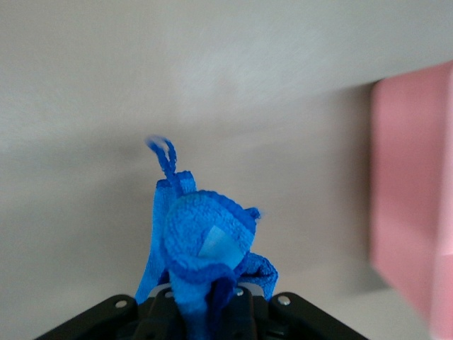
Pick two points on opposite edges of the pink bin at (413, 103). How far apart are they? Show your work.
Real size ≈ 21.1 cm
Edges: (411, 72), (411, 304)
Apparent size = 304 − 72 = 232 px
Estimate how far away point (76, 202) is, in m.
0.250
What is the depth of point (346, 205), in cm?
28.8
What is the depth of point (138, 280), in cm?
27.8
